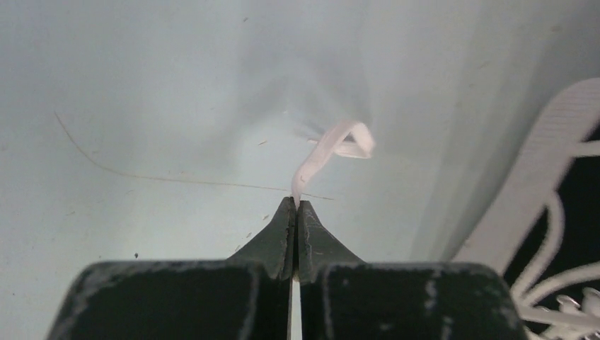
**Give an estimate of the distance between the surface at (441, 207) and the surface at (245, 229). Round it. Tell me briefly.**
Roughly 0.13m in a straight line.

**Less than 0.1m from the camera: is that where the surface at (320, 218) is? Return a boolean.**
false

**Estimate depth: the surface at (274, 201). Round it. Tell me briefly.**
Somewhere near 0.19m.

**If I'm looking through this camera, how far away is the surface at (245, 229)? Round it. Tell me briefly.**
It's 0.19m away.

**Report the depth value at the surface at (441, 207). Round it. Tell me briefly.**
Close to 0.21m.

